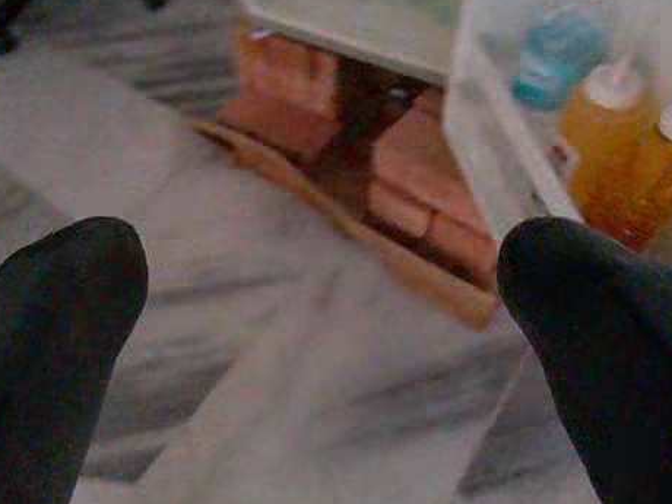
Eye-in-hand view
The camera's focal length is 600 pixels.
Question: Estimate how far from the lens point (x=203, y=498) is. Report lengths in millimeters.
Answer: 713 mm

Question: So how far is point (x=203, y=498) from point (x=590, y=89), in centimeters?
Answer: 59.9 cm

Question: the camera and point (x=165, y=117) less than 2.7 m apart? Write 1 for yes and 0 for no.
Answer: 1

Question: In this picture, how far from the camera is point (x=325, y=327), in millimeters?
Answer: 835 mm

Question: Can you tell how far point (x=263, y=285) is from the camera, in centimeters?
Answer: 87.3 cm

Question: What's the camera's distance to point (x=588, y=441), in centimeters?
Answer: 8.4 cm

